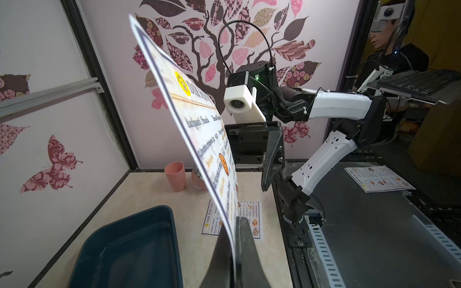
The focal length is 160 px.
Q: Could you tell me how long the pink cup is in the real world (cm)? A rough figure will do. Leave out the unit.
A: 12
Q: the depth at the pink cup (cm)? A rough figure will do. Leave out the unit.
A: 72
